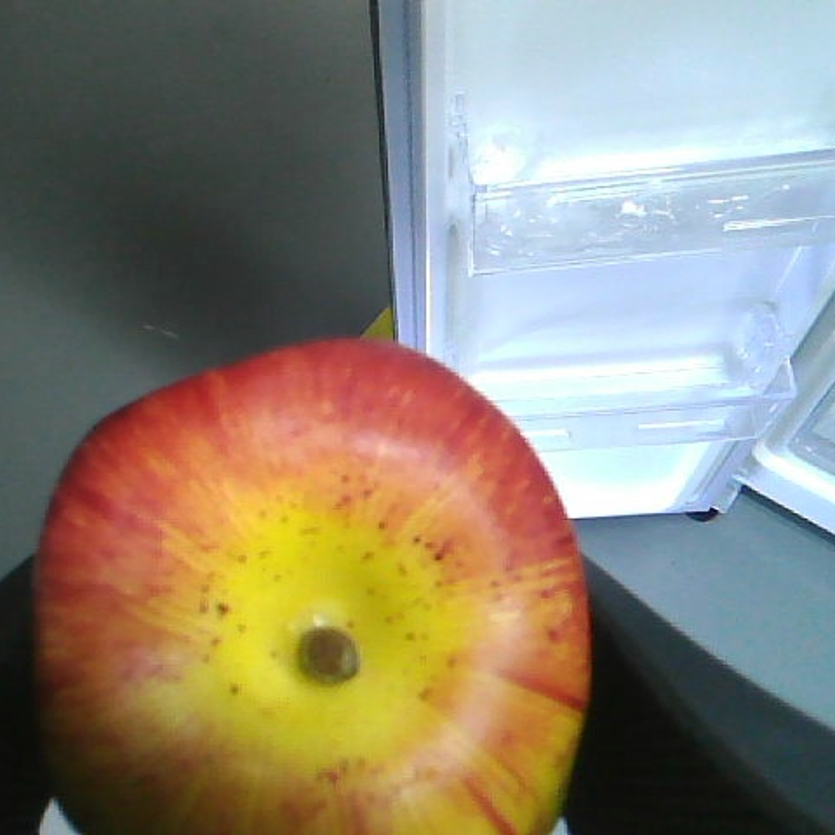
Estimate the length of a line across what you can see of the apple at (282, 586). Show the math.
True size ≈ 6.2 cm
Opposite edges: (35, 586), (585, 586)
Apparent size = 585 − 35 = 550 px
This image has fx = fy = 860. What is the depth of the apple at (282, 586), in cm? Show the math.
Distance from the camera = focal length × true size ÷ apparent size = 860 × 6.2 ÷ 550 = 9.7 cm
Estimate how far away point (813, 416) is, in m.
1.008
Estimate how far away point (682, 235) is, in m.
0.541
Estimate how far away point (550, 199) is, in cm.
50.5
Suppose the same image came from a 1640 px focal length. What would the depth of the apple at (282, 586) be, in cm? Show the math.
Distance from the camera = focal length × true size ÷ apparent size = 1640 × 6.2 ÷ 550 = 18.5 cm
